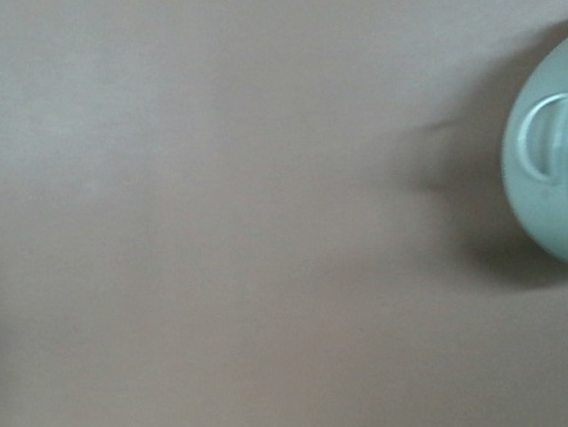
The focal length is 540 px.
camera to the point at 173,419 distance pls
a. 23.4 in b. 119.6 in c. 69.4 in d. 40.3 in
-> a
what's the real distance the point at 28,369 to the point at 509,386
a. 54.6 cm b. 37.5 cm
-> a
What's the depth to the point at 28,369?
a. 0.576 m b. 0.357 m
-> a
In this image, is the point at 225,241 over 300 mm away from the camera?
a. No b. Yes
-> b
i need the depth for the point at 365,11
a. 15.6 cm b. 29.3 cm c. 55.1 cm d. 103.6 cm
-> c
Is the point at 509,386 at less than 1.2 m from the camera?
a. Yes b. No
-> a
